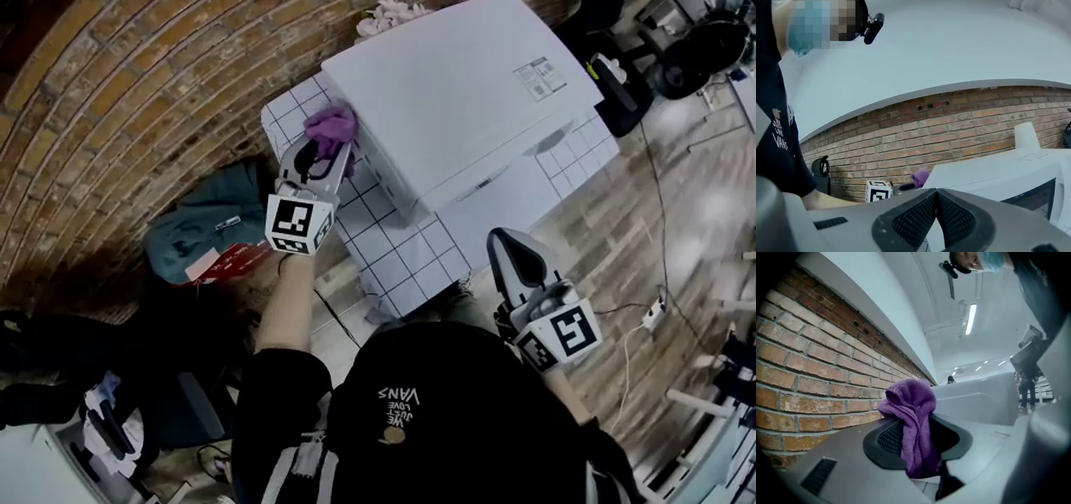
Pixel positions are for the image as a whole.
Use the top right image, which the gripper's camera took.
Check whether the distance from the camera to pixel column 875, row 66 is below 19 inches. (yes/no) No
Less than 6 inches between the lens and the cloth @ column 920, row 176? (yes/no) No
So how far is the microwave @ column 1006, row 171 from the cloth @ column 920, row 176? 10.3 inches
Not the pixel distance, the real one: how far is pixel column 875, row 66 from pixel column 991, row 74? 32.0 inches
